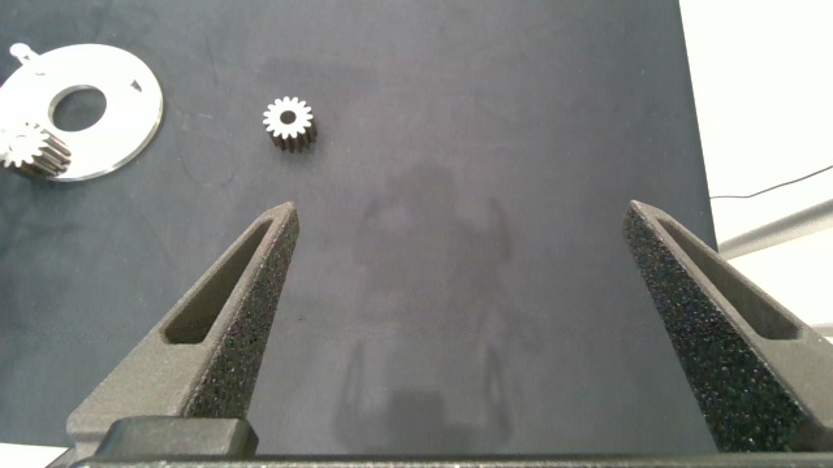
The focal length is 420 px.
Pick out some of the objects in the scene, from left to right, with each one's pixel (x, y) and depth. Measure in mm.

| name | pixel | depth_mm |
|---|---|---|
| small metal gear | [30, 148] | 334 |
| silver metal disc | [133, 115] | 382 |
| small metal gear | [289, 122] | 377 |

